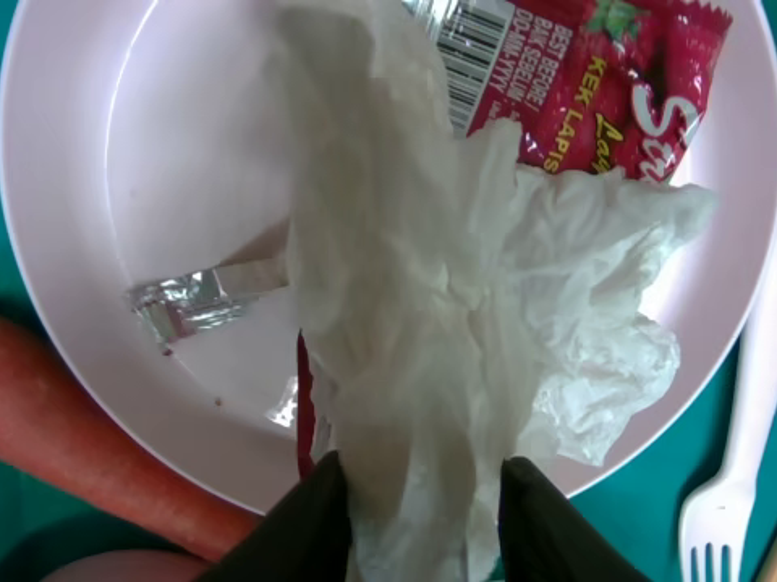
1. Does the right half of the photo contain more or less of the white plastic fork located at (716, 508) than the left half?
More.
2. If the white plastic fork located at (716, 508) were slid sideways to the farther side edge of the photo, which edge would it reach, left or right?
Left.
